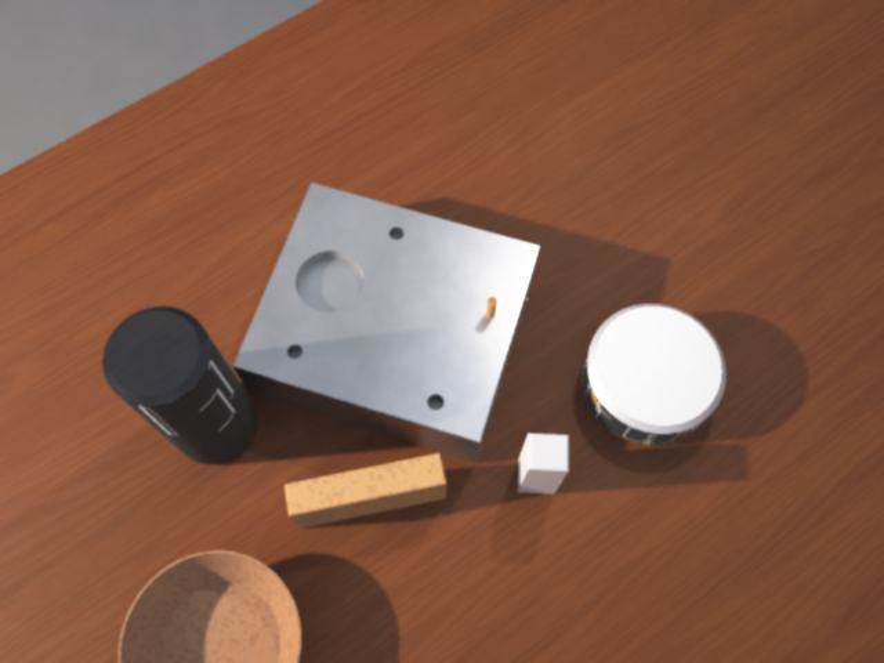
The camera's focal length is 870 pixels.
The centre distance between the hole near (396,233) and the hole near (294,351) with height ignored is 9.9 cm.
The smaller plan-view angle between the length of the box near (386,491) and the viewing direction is 78 deg.
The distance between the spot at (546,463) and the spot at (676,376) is 10.9 cm.
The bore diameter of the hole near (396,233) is 0.9 cm.
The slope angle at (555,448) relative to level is 0 deg.
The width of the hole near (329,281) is 4.2 cm.
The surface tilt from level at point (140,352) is 0 deg.
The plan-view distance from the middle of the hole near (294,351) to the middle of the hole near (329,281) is 5.0 cm.
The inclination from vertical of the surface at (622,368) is 90 deg.
